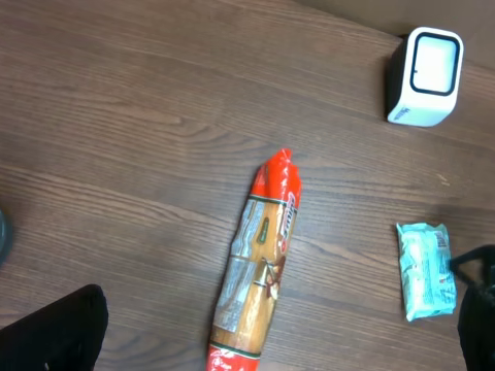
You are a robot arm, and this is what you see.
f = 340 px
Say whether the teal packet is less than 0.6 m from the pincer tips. yep
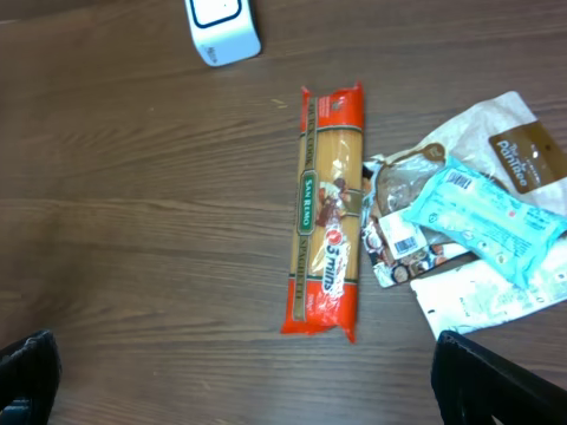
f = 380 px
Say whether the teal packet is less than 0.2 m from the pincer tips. nope
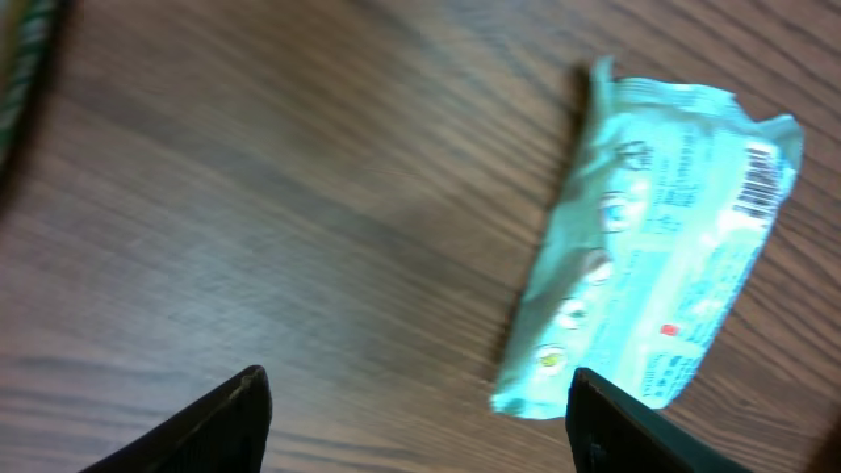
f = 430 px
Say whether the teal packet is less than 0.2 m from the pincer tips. yep
